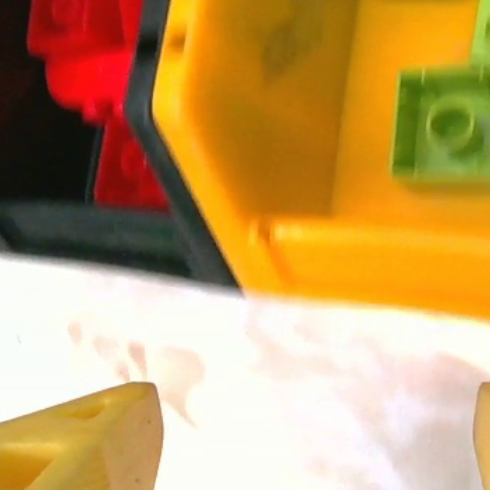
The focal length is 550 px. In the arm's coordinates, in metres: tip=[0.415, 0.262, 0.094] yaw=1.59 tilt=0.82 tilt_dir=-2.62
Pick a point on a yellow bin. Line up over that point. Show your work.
Yellow bin: at (469, 274)
Spot straight below the gripper: (441, 380)
Error right in the image ≈ 0.019 m
Error up in the image ≈ 0.026 m
Image right, in the arm's axes = (cos(yaw), sin(yaw)) = (cos(1.59), sin(1.59)) = (-0.019, 1.000)
Image up, in the arm's axes = (-sin(yaw), cos(yaw)) = (-1.000, -0.019)
Move = error right * image right + error up * image up = 0.019 * (-0.019, 1.000) + 0.026 * (-1.000, -0.019) = (-0.026, 0.019) m
New position = tip + move = (0.415, 0.262) + (-0.026, 0.019) = (0.389, 0.281) m
Length of the move = sqrt((-0.026)^2 + 0.019^2) = 0.032 m
Lined up before moving (within 0.02 m)? 0.032 >= 0.02, so no
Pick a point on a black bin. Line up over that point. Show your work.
Black bin: at (78, 233)
Spot straight below the gripper: (441, 380)
Error right in the image ≈ -0.110 m
Error up in the image ≈ 0.048 m
Image right, in the arm's axes = (cos(yaw), sin(yaw)) = (cos(1.59), sin(1.59)) = (-0.019, 1.000)
Image up, in the arm's axes = (-sin(yaw), cos(yaw)) = (-1.000, -0.019)
Move = error right * image right + error up * image up = -0.110 * (-0.019, 1.000) + 0.048 * (-1.000, -0.019) = (-0.046, -0.111) m
New position = tip + move = (0.415, 0.262) + (-0.046, -0.111) = (0.369, 0.151) m
Length of the move = sqrt((-0.046)^2 + (-0.111)^2) = 0.120 m
Lined up before moving (within 0.02 m)? 0.120 >= 0.02, so no
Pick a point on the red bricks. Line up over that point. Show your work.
Red bricks: at (78, 3)
Spot straight below the gripper: (441, 380)
Error right in the image ≈ -0.115 m
Error up in the image ≈ 0.135 m
Image right, in the arm's axes = (cos(yaw), sin(yaw)) = (cos(1.59), sin(1.59)) = (-0.019, 1.000)
Image up, in the arm's axes = (-sin(yaw), cos(yaw)) = (-1.000, -0.019)
Move = error right * image right + error up * image up = -0.115 * (-0.019, 1.000) + 0.135 * (-1.000, -0.019) = (-0.133, -0.118) m
New position = tip + move = (0.415, 0.262) + (-0.133, -0.118) = (0.282, 0.144) m
Length of the move = sqrt((-0.133)^2 + (-0.118)^2) = 0.178 m
Lined up before moving (within 0.02 m)? 0.178 >= 0.02, so no
